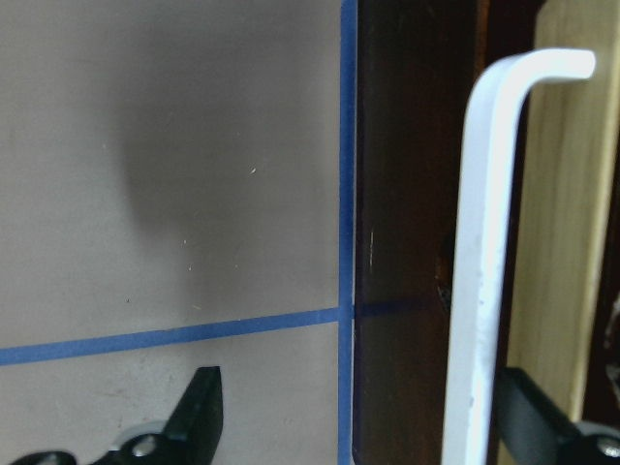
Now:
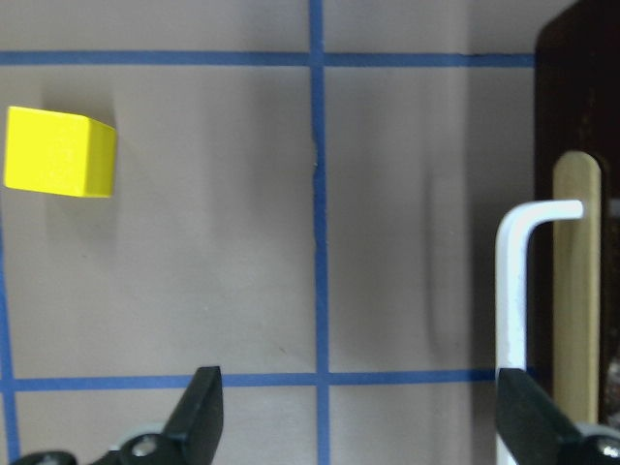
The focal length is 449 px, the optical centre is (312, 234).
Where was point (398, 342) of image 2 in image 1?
[37, 304]
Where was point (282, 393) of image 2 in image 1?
out of view
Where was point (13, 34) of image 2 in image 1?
out of view
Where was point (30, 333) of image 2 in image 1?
out of view
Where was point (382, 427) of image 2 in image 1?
[26, 419]
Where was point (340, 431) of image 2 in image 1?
out of view
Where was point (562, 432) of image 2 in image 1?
on the gripper
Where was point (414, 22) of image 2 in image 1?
out of view
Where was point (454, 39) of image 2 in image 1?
out of view
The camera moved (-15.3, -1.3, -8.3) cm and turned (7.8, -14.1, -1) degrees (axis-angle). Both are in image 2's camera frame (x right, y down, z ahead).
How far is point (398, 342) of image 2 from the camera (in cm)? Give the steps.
Match in image 1: (37, 304)
Lens distortion: small
Without the rotation = (37, 304) rotated by (-7.8, 14.1, 1) degrees = (165, 354)
Parallax in x = 165 - 398 = -233 px
Pixels from centre = 165 - 312 = -147 px
Depth = (focal length · move right - pixels from centre · move ahead) / parallax = (449 · (-15.3) - (-147) · (-8.3)) / (-233) = (-6869.7 - 1220.1) / (-233) = -8089.8 / (-233) = 34.7 cm
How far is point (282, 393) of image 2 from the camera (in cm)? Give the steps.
Match in image 1: out of view, so can't triangulate
Depth by eye ≈ 34.2 cm
